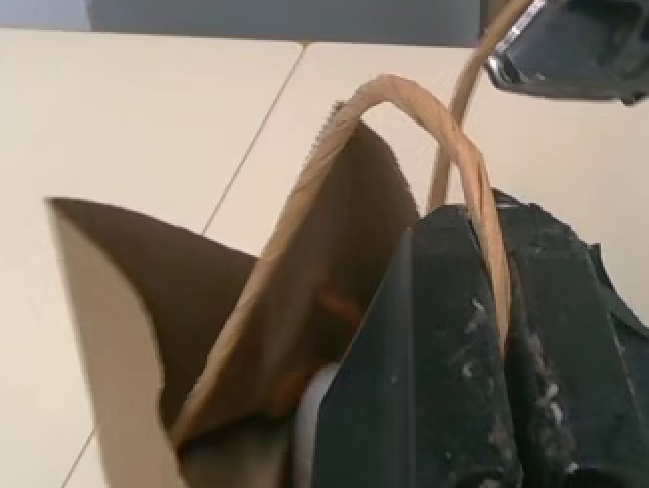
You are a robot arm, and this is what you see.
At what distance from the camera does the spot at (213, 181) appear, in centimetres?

51.8

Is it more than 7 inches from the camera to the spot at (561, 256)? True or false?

false

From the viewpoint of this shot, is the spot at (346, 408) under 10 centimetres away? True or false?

true

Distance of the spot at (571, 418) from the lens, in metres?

0.058

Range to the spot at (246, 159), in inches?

21.1

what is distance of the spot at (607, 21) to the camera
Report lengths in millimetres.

144

